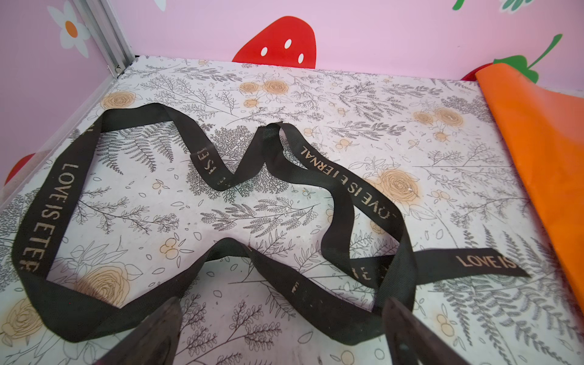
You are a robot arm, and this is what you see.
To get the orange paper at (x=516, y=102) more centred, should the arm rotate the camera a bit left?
No.
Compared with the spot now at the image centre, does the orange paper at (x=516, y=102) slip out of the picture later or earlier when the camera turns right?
Later.
